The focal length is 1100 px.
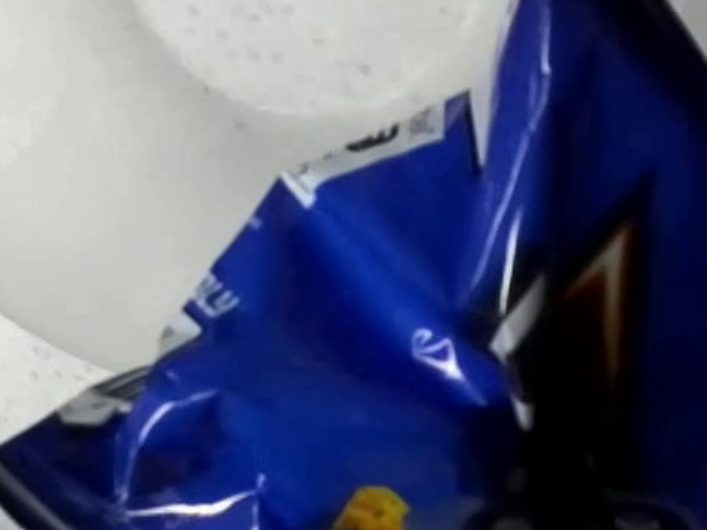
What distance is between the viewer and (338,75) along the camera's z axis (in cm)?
31.7

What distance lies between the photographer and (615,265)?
0.14 meters

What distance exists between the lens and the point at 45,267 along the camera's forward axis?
0.27 meters

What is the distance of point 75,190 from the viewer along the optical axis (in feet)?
0.93

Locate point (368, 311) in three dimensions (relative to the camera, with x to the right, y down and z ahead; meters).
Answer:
(0.002, 0.007, 0.155)

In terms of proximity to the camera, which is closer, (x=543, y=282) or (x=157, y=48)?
(x=543, y=282)

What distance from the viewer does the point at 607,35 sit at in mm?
143

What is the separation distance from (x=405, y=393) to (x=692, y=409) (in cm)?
3.8

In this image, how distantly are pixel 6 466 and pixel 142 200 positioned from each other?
0.471ft

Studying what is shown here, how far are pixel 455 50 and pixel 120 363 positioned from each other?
12.7 centimetres

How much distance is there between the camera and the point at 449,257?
0.15 m

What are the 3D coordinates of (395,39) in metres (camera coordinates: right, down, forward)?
(0.011, -0.062, 0.311)

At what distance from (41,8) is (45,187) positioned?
49mm

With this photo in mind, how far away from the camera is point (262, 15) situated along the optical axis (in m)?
0.31

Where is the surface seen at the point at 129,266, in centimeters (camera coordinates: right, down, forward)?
(-5.7, 0.1, 27.9)

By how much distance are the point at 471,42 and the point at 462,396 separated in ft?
0.59

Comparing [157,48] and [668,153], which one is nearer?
[668,153]

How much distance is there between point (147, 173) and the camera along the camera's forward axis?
0.975 ft

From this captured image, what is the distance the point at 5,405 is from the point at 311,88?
157mm

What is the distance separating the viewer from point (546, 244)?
5.58 inches
